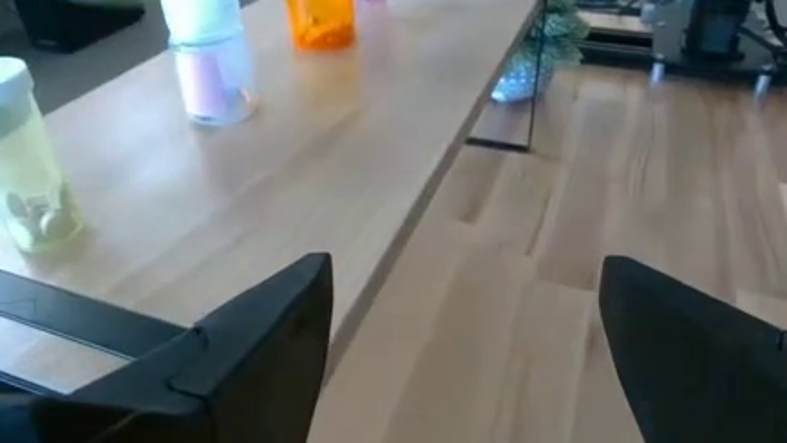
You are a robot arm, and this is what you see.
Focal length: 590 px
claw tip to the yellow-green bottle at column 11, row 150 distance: 16.3 cm
